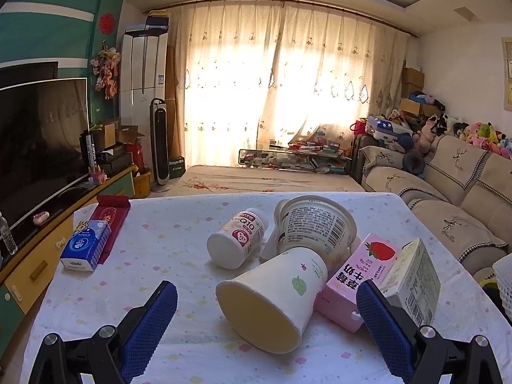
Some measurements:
If the blue tissue pack were picked up and set down at the pink strawberry carton at [373, 258], it would have traveled across the image to the right.
If the pink strawberry carton at [373, 258] were picked up and set down at the white paper cup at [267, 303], it would have traveled across the image to the left.
If the blue tissue pack were picked up and set down at the white pill bottle, it would have traveled across the image to the right.
